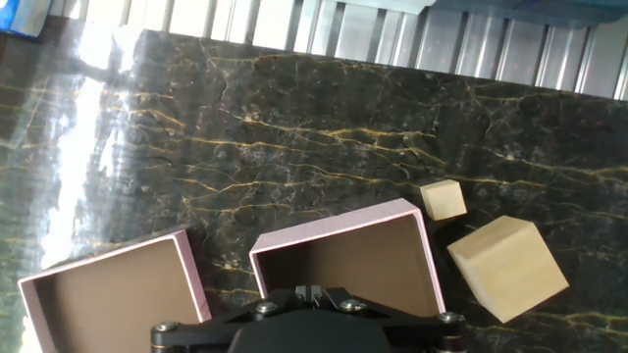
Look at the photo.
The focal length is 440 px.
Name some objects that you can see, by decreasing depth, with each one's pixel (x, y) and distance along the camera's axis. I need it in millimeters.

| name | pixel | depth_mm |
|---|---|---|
| pink open box | [111, 301] | 438 |
| pink open box | [382, 253] | 435 |
| small wooden cube | [444, 199] | 405 |
| small wooden cube | [508, 267] | 349 |

